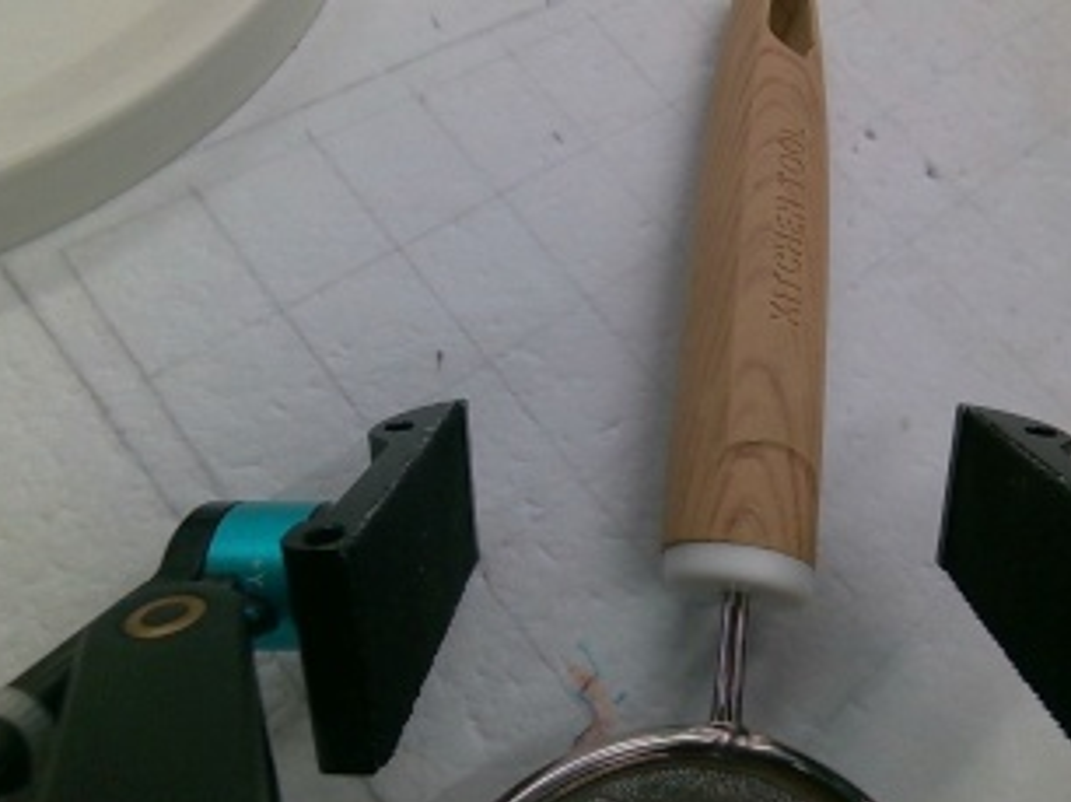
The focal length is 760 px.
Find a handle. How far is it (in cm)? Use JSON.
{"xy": [747, 422], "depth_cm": 10.0}
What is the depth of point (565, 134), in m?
0.134
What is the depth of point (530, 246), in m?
0.125
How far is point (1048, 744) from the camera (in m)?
0.113
